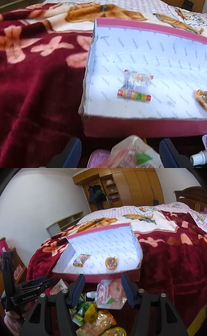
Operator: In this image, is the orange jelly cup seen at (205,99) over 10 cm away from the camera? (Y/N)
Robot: Y
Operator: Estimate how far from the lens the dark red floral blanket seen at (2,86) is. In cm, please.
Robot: Somewhere near 20.6 cm.
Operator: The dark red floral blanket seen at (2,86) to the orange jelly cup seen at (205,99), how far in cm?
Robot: About 33.7 cm, straight-line.
